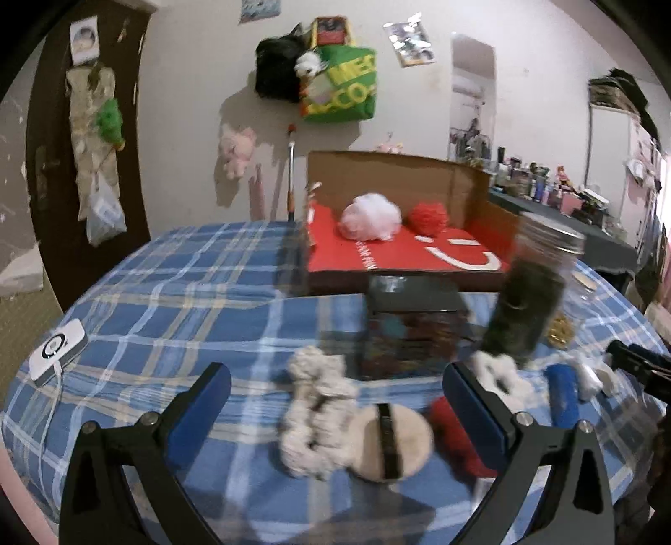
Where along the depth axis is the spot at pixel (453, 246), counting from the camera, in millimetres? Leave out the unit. 413
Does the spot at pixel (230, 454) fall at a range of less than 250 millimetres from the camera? yep
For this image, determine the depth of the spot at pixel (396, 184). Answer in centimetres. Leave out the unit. 44.7
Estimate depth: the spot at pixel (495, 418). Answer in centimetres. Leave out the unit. 6.3
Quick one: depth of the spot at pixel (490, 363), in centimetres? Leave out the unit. 16.6
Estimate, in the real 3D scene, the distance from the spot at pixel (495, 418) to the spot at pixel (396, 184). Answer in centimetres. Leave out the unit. 45.8
